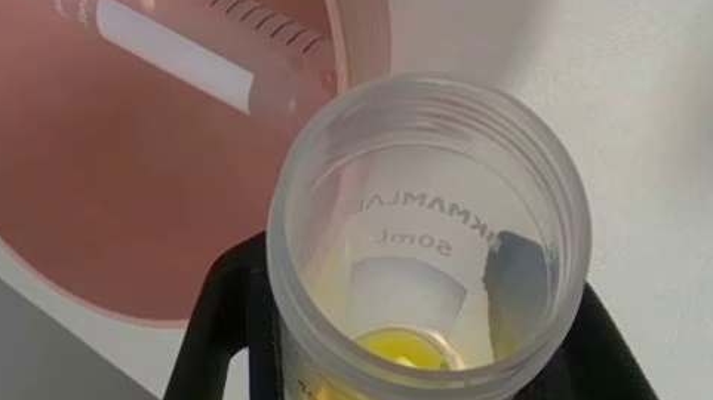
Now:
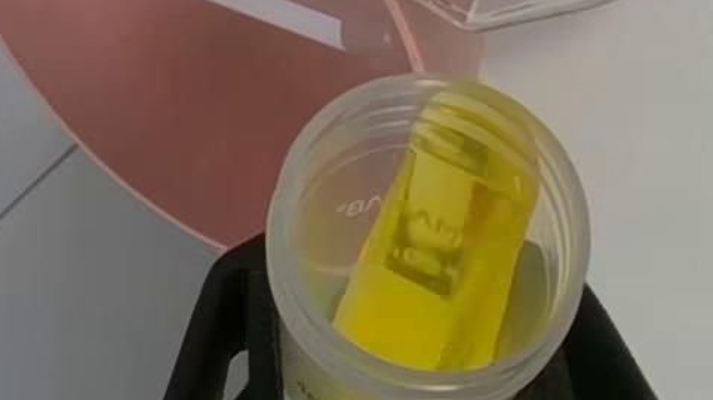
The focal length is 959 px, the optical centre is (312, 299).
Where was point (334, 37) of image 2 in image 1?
[241, 98]
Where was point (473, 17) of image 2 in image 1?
out of view
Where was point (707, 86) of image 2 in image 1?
hidden
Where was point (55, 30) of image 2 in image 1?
out of view
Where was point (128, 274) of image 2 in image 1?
out of view
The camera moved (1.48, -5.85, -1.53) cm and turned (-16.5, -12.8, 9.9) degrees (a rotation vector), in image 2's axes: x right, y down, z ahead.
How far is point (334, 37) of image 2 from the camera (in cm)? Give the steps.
Match in image 1: (241, 98)
Lens distortion: small
Without the rotation = (241, 98) rotated by (16.5, 12.8, -9.9) degrees = (397, -221)
Parallax in y = -221 - 37 = -258 px
Pixels from centre = -221 - 299 = -520 px
Depth = (focal length · move down - pixels from centre · move ahead) / parallax = (959 · (-5.85) - (-520) · (-1.53)) / (-258) = (-5610.15 - 795.6) / (-258) = -6405.75 / (-258) = 24.8 cm
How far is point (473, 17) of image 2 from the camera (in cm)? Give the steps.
Match in image 1: out of view, so can't triangulate
Depth by eye ≈ 14.3 cm
